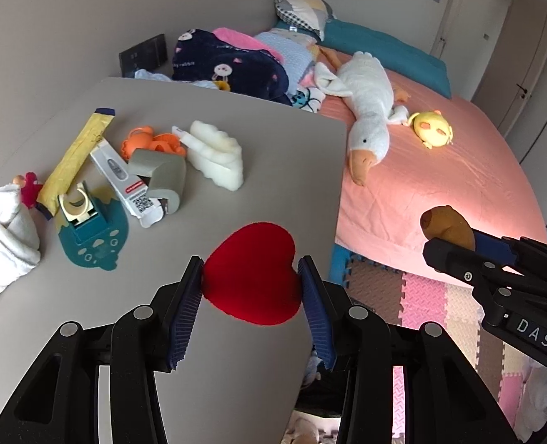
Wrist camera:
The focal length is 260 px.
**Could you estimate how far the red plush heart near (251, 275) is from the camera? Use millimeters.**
103

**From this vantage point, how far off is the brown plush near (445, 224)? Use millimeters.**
140

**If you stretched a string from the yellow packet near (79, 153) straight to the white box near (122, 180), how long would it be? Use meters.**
0.079

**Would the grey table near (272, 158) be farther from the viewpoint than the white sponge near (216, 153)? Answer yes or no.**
Yes

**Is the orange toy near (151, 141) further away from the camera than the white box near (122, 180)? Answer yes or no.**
Yes

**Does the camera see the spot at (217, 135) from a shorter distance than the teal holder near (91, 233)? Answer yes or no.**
No

